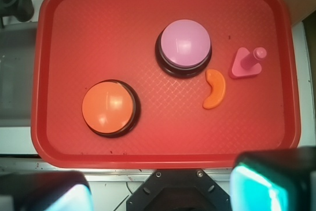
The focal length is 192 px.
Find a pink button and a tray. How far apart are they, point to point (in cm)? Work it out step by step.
Pink button: at (185, 43), depth ≈ 28.0 cm
Tray: at (161, 152), depth ≈ 29.7 cm
Difference across the image ≈ 16.8 cm
Depth difference = 29.7 - 28.0 = 1.7 cm
Distance = √(difference across the image² + depth difference²) = √(16.8² + 1.7²) = 16.9 cm
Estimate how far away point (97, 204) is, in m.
0.298
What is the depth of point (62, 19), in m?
0.313
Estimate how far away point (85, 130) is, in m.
0.298
